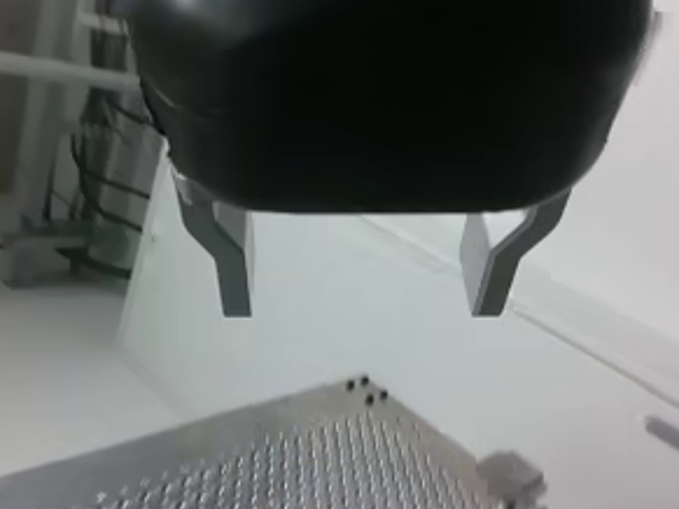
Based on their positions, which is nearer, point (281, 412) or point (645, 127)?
point (281, 412)

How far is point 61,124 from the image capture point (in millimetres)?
2062

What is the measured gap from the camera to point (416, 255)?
4.459 ft

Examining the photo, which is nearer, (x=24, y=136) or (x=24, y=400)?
(x=24, y=400)

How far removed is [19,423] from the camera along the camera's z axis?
161.0cm

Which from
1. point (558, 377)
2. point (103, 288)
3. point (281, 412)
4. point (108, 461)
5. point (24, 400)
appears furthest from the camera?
point (103, 288)

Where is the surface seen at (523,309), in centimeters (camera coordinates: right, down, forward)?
(32.0, 9.6, 124.8)

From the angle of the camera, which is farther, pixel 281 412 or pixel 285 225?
pixel 285 225

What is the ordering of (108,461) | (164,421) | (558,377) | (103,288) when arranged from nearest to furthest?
(108,461) → (558,377) → (164,421) → (103,288)

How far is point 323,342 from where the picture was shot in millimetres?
1511

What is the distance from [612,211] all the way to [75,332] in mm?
1510

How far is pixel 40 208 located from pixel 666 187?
1.730 meters

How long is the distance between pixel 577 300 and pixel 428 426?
0.517m

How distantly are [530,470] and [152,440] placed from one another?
0.316 meters

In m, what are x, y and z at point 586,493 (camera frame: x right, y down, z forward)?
(0.403, 0.390, 1.169)

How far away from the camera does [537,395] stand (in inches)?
47.94

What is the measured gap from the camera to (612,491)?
3.745 feet

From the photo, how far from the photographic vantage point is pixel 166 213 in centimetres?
182.7

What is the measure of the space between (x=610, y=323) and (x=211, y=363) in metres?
0.958

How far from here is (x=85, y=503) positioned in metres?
0.513

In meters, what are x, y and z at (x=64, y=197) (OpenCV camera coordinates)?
(-0.887, -0.184, 2.257)

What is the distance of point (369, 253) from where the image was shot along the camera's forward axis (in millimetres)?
1426

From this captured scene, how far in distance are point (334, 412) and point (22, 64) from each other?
4.693 ft
